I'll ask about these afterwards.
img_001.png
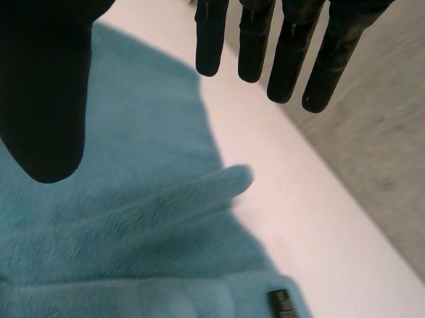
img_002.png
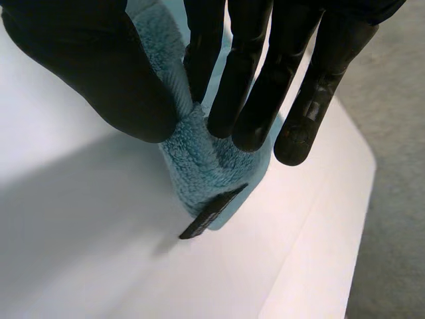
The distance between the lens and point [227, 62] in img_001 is 75.8 cm.
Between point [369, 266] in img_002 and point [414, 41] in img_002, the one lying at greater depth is point [369, 266] in img_002.
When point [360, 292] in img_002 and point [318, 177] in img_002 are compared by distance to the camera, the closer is point [318, 177] in img_002.
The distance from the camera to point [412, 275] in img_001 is 58.6 cm.
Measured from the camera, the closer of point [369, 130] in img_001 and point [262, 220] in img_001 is point [262, 220] in img_001.
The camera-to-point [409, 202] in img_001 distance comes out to 58.9 cm.
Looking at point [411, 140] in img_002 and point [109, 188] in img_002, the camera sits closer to point [109, 188] in img_002.
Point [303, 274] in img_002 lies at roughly 33.1 cm from the camera.
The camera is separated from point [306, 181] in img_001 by 59.3 cm.
